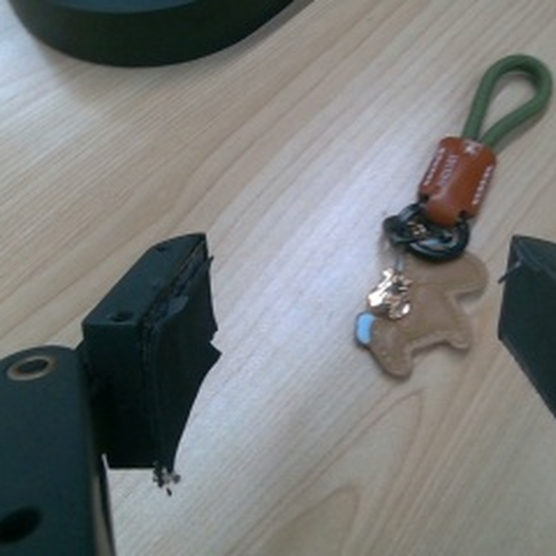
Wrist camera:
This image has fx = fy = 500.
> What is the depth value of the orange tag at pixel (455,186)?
roughly 20.1 cm
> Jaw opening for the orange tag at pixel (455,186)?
roughly 2.5 cm
